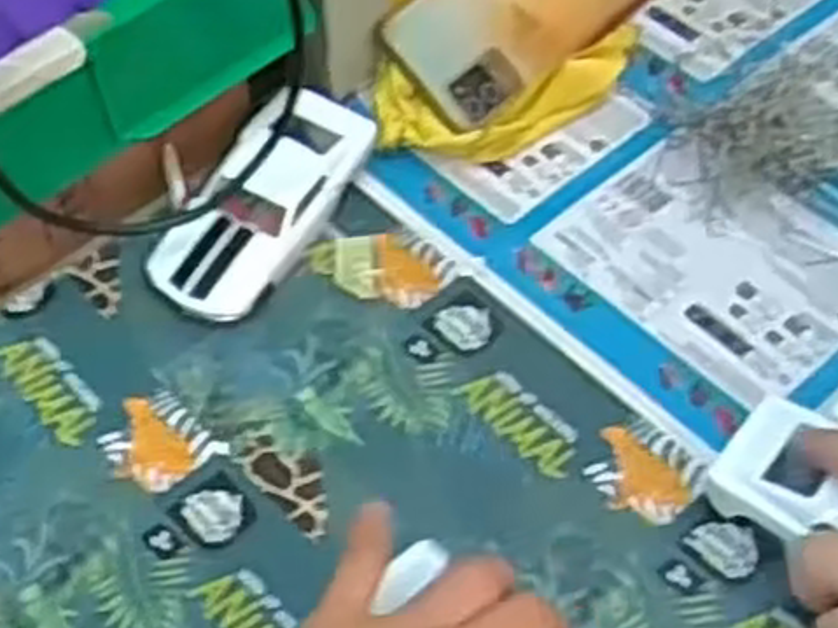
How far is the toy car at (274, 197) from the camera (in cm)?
62.9
